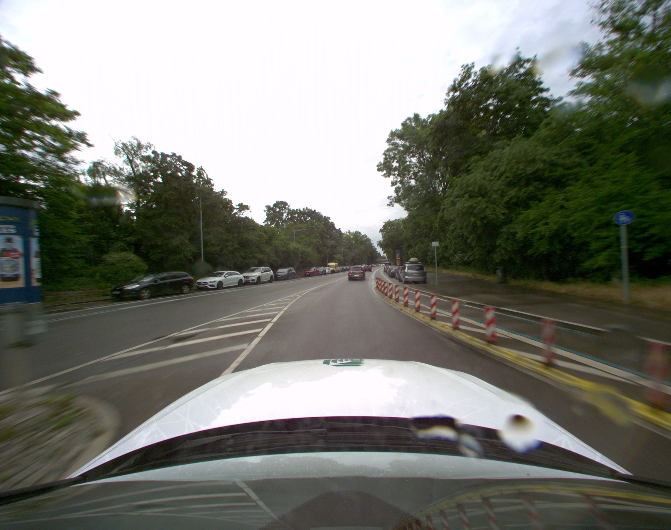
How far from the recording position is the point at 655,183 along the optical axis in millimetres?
8584

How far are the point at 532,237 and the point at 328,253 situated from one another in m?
62.7

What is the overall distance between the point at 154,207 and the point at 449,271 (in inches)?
1186

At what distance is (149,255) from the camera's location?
19392mm

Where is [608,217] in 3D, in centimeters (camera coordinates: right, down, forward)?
(860, -145, 805)

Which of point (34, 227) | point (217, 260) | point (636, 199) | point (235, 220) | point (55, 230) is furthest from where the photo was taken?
point (235, 220)

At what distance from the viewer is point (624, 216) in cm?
756

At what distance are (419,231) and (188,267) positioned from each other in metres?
33.2

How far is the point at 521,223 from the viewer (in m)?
11.6

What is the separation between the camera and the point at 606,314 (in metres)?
6.25

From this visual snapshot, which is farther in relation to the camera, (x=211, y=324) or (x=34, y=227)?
(x=34, y=227)

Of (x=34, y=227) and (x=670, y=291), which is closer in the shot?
(x=670, y=291)

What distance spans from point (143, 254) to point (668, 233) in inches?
1191

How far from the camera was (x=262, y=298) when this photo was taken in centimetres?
1252

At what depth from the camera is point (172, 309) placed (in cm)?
967

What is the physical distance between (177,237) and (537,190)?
77.2 ft

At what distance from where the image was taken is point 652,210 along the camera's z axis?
26.7ft

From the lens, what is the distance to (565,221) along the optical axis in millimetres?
9609

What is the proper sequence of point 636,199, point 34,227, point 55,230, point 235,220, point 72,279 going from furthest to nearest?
point 235,220 → point 72,279 → point 55,230 → point 34,227 → point 636,199

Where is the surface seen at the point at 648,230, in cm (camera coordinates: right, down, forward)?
(888, -94, 723)

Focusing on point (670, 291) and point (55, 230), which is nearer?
point (670, 291)

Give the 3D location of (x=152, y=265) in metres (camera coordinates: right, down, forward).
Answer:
(-17.05, 0.17, 22.81)

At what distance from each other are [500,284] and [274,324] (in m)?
13.3
